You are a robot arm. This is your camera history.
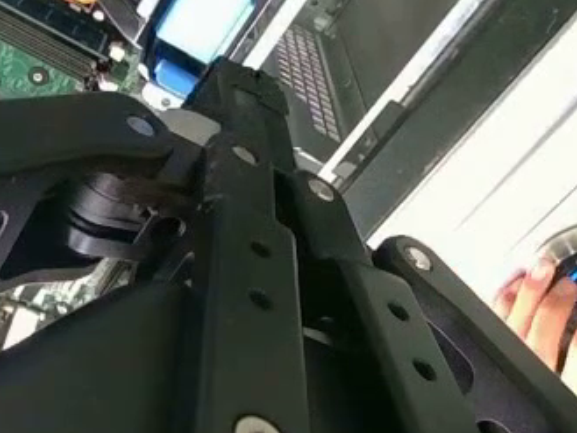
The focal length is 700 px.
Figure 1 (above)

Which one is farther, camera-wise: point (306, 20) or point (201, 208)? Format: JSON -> {"result": "point (306, 20)"}
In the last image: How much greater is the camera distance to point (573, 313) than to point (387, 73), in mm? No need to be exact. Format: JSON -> {"result_mm": 171}
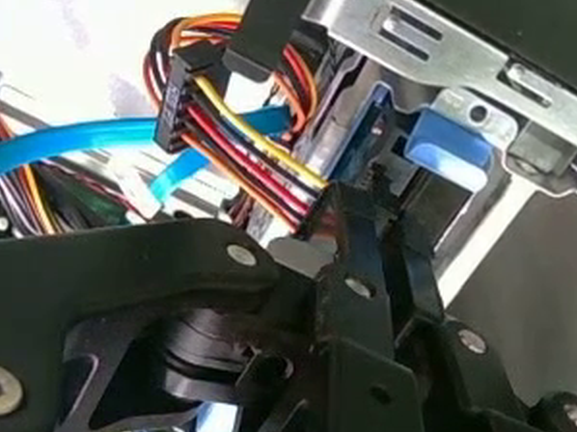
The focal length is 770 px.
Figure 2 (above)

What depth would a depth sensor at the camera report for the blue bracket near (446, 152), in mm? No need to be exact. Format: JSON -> {"result_mm": 149}
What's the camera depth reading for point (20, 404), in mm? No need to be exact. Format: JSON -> {"result_mm": 70}
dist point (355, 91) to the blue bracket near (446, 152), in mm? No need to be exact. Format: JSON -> {"result_mm": 32}
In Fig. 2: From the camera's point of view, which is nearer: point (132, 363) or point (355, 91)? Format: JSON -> {"result": "point (132, 363)"}
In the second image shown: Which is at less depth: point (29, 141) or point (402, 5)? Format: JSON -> {"result": "point (402, 5)"}
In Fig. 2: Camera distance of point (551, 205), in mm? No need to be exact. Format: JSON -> {"result_mm": 278}
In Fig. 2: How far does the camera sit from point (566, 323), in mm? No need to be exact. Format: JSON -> {"result_mm": 222}
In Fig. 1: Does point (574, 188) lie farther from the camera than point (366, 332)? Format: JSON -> {"result": true}
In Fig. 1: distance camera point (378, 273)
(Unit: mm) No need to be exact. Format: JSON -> {"result_mm": 106}
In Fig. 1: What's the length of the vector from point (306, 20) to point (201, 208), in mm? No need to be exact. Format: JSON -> {"result_mm": 285}
